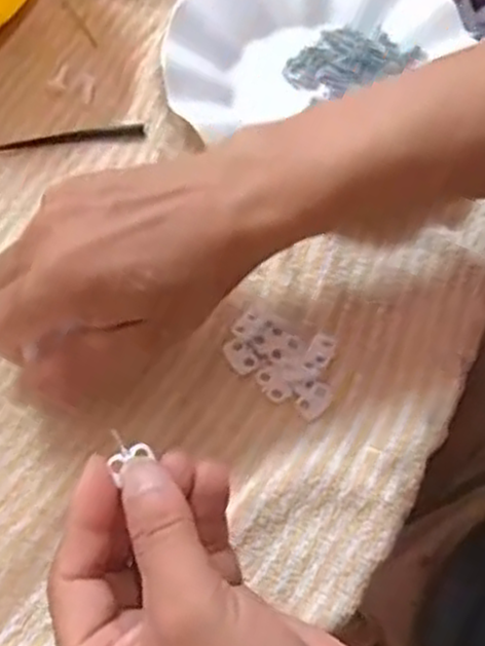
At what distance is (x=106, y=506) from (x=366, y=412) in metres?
0.145

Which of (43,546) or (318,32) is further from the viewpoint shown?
(318,32)

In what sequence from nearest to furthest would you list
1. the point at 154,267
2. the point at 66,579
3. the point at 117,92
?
the point at 66,579 < the point at 154,267 < the point at 117,92

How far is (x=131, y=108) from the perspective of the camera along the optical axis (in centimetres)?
45.4

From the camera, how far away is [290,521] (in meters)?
0.348

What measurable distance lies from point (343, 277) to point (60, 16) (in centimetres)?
24.6

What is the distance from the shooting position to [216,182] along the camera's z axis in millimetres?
327

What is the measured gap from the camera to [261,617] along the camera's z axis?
0.795 feet

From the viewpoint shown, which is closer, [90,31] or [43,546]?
[43,546]

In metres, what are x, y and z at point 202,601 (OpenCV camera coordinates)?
(-0.012, 0.085, 0.237)

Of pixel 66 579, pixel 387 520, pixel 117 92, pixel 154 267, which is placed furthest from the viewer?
pixel 117 92

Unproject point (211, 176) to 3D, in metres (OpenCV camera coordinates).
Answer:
(-0.014, -0.061, 0.330)

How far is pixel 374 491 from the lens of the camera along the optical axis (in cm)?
35.8

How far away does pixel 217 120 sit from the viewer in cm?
43.8

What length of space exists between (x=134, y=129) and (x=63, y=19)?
4.02 inches

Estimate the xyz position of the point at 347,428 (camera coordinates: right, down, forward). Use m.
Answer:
(0.048, 0.049, 0.369)

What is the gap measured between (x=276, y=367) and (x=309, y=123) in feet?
0.374

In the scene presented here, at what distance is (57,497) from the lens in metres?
0.342

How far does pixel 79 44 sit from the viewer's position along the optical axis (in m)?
0.474

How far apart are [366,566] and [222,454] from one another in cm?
7.9

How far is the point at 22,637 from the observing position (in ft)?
1.011

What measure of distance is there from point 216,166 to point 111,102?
6.03 inches

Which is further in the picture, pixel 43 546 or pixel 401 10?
pixel 401 10
